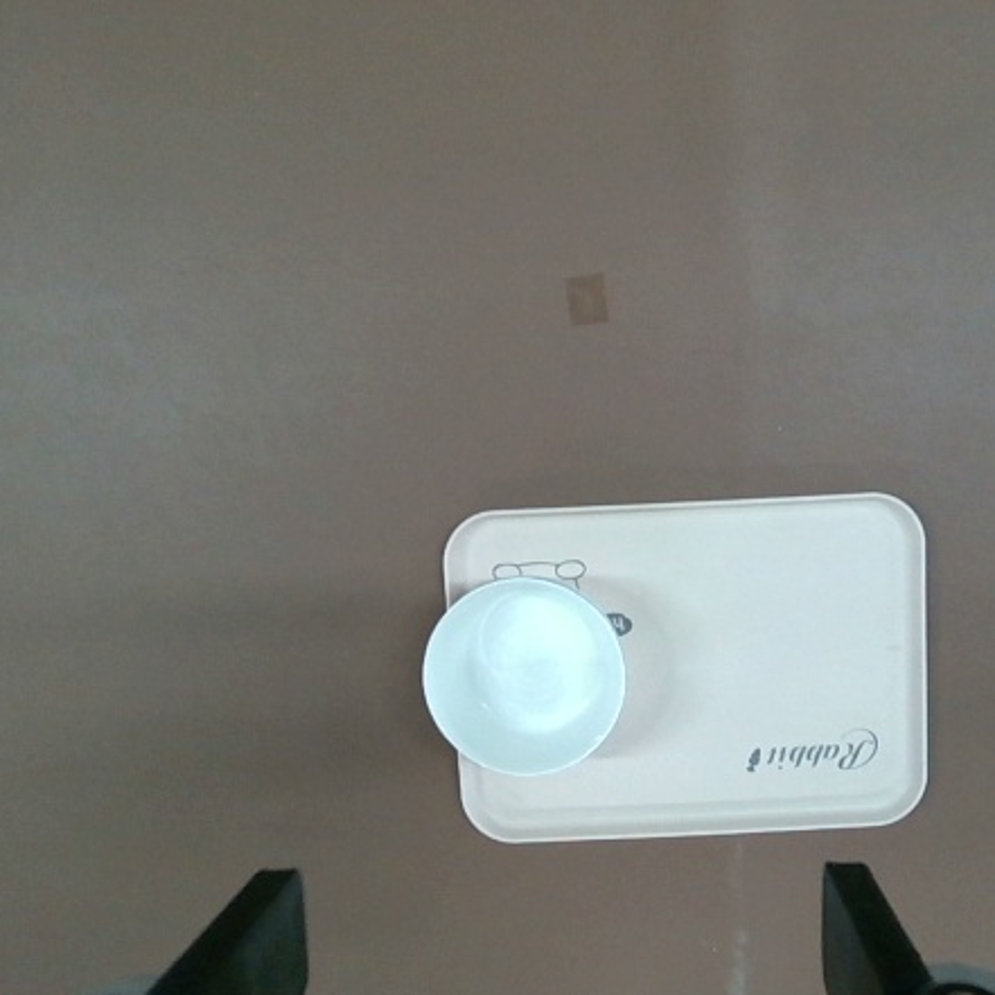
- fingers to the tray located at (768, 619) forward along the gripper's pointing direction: 40.1 cm.
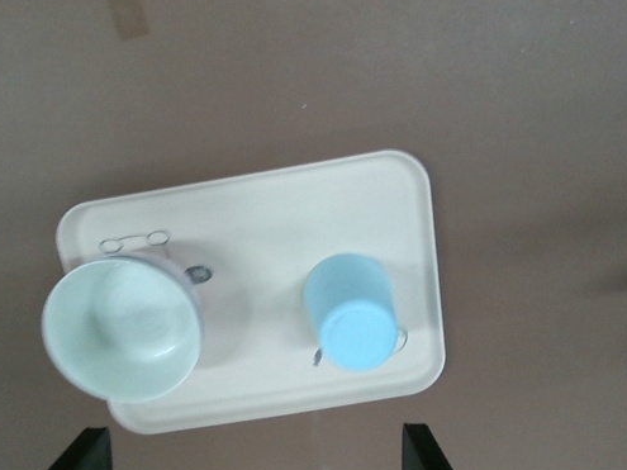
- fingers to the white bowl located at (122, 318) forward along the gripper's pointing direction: 24.6 cm.
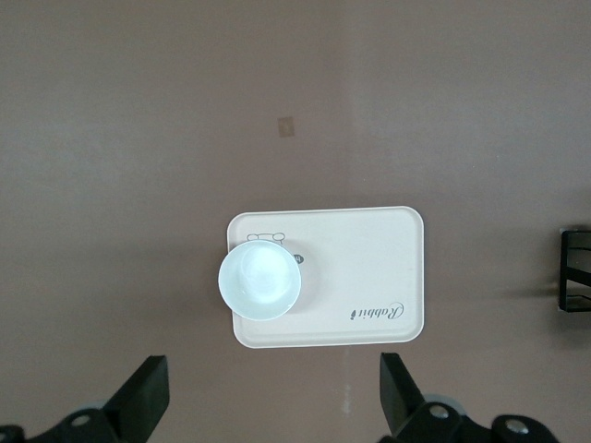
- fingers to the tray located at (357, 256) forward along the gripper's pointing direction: 40.2 cm.
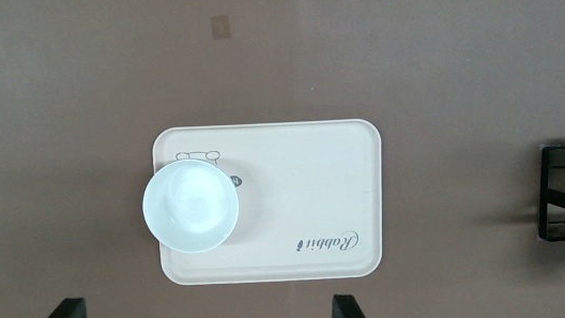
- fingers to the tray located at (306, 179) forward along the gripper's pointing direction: 40.1 cm.
